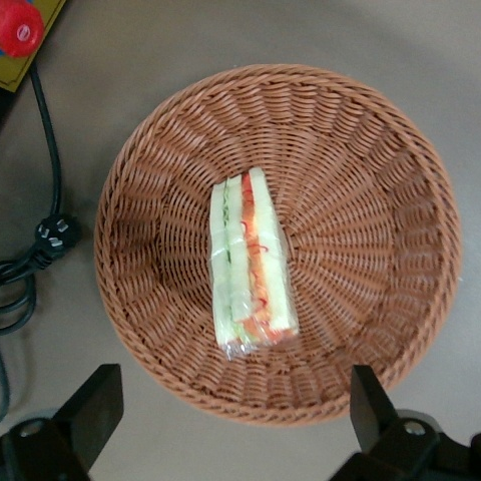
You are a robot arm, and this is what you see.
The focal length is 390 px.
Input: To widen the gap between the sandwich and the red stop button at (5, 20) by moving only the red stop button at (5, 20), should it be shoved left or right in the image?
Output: left
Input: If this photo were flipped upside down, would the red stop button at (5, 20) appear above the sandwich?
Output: no
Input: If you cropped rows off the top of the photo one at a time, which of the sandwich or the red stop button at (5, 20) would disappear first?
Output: the red stop button
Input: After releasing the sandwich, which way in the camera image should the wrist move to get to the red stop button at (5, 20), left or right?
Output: left
